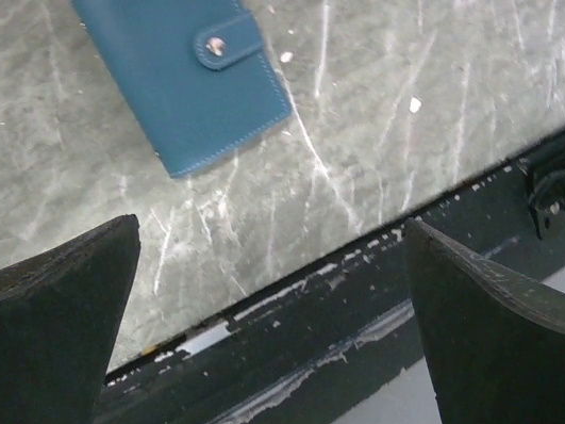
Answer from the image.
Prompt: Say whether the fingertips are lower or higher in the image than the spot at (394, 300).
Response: higher

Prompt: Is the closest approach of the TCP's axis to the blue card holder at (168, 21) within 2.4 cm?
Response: no

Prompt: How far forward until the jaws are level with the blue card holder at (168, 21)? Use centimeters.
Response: 11.9

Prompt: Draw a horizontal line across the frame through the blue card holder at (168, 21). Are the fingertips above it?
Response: no

